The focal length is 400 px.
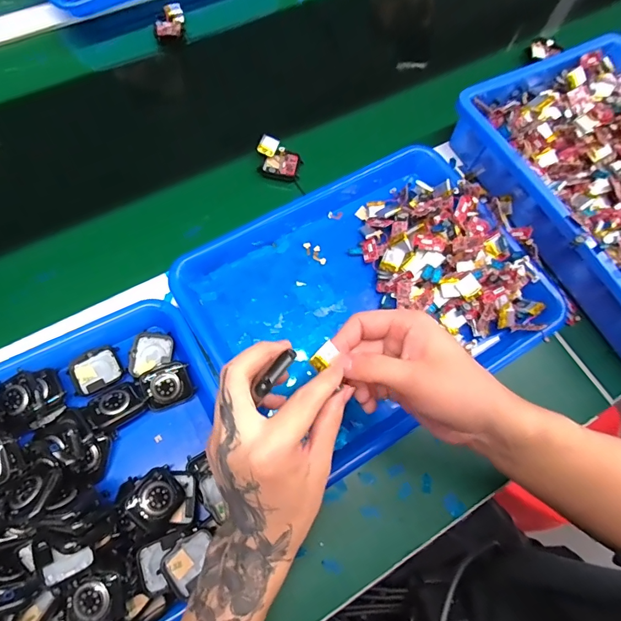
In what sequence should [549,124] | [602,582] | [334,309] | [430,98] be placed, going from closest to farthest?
[602,582], [334,309], [549,124], [430,98]

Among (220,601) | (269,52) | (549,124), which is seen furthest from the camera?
(269,52)

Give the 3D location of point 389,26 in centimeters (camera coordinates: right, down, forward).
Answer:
(22.2, -81.4, 125.1)

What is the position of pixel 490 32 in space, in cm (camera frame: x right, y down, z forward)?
(52.6, -81.5, 129.8)

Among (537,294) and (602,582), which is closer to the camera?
(602,582)

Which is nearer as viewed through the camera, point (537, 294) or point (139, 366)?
point (139, 366)

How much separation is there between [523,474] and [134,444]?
313 mm

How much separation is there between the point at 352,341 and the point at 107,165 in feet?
2.950

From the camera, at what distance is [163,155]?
40.34 inches

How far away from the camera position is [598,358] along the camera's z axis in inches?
16.99

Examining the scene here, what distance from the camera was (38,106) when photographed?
2.706 ft

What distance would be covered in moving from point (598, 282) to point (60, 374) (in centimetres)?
50.9

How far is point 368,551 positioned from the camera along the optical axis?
1.096ft

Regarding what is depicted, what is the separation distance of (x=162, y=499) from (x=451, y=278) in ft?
1.091

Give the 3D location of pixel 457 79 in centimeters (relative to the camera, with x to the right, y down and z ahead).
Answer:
(47.8, -75.3, 142.8)

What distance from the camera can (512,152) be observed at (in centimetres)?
44.1

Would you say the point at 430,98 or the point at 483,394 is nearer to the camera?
the point at 483,394

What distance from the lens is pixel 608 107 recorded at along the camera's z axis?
49.4cm

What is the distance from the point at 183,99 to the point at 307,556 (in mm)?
1060

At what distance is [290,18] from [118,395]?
572 millimetres

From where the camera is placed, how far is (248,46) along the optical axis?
23.79 inches

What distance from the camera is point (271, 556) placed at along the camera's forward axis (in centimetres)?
23.8

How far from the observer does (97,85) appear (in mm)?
893
